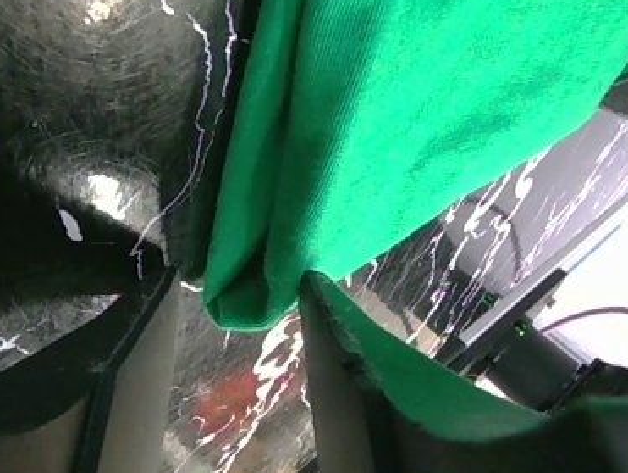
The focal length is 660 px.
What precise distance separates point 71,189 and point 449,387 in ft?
0.221

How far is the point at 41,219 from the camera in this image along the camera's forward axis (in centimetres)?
10.8

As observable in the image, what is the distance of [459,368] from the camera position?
0.565 meters

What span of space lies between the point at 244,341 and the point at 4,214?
0.117m

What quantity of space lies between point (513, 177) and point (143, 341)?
0.247 metres

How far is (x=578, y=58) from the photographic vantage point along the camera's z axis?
7.57 inches

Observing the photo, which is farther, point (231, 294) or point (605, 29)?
point (605, 29)

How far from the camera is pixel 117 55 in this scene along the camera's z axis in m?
0.097

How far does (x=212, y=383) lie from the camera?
21.2 centimetres

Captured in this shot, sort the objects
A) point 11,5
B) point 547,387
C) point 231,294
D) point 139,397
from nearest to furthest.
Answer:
point 11,5 → point 139,397 → point 231,294 → point 547,387

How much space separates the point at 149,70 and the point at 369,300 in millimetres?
187

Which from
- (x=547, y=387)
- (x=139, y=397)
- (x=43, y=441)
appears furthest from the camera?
(x=547, y=387)

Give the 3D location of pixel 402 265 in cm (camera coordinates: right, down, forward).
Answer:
(3.6, 1.2, 27.9)

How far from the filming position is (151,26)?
9.8 cm

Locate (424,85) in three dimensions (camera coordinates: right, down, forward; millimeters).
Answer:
(24, -33, 146)

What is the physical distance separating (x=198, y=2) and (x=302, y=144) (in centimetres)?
3.8

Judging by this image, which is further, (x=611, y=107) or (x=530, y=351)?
(x=530, y=351)

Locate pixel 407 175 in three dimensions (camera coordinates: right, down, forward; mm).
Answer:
(23, -15, 167)

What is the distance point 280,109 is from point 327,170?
0.054 ft

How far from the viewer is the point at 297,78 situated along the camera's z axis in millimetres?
121

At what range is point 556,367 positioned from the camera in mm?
581

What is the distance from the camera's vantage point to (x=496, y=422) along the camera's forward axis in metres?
0.070

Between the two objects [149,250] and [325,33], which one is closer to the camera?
[325,33]
